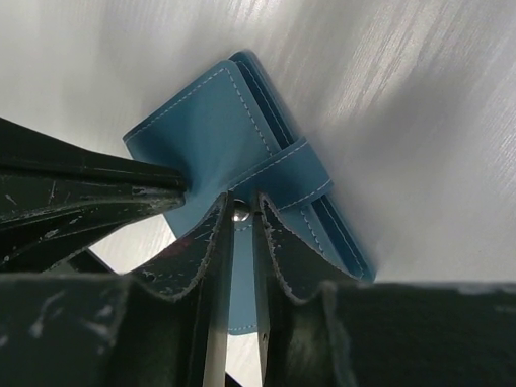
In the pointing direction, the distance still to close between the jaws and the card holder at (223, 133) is 0.024 meters.
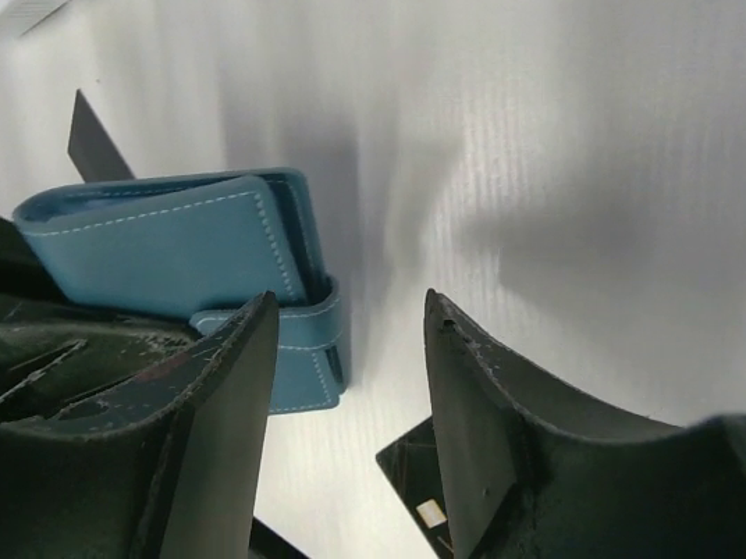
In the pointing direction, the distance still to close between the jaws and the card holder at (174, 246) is 0.012 meters.
